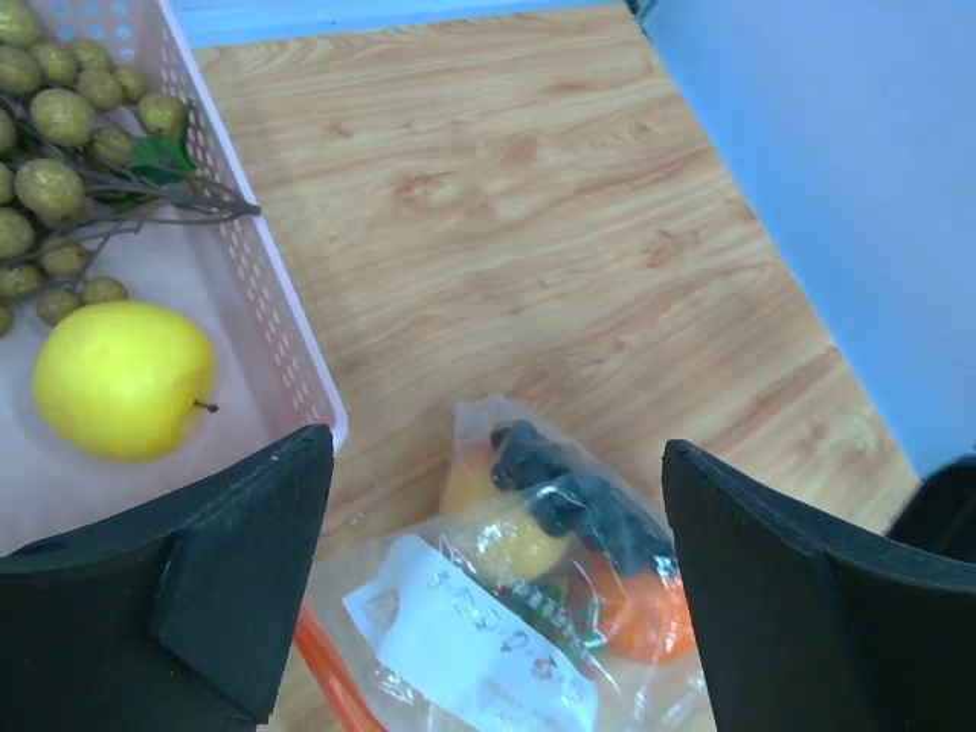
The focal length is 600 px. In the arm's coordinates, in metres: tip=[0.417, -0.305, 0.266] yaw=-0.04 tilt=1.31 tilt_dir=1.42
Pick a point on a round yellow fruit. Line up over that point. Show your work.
Round yellow fruit: at (127, 366)
Where the gripper would land: (334, 551)
Error right in the image ≈ -0.118 m
Error up in the image ≈ 0.065 m
Image right, in the arm's axes = (cos(yaw), sin(yaw)) = (cos(-0.04), sin(-0.04)) = (0.999, -0.040)
Image up, in the arm's axes = (-sin(yaw), cos(yaw)) = (0.040, 0.999)
Move = error right · image right + error up · image up = -0.118 · (0.999, -0.040) + 0.065 · (0.040, 0.999) = (-0.115, 0.070) m
New position = tip + move = (0.417, -0.305) + (-0.115, 0.070) = (0.302, -0.235) m
Distance to move = √((-0.115)² + 0.070²) = 0.135 m
Already lined up (within 0.02 m)? 0.135 ≥ 0.02, so no
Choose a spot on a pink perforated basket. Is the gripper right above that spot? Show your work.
Pink perforated basket: at (221, 275)
Where the gripper would land: (334, 551)
Error right in the image ≈ -0.097 m
Error up in the image ≈ 0.162 m
Image right, in the arm's axes = (cos(yaw), sin(yaw)) = (cos(-0.04), sin(-0.04)) = (0.999, -0.040)
Image up, in the arm's axes = (-sin(yaw), cos(yaw)) = (0.040, 0.999)
Move = error right · image right + error up · image up = -0.097 · (0.999, -0.040) + 0.162 · (0.040, 0.999) = (-0.090, 0.166) m
New position = tip + move = (0.417, -0.305) + (-0.090, 0.166) = (0.327, -0.139) m
Distance to move = √((-0.090)² + 0.166²) = 0.189 m
Lined up (within 0.02 m)? 0.189 ≥ 0.02, so no
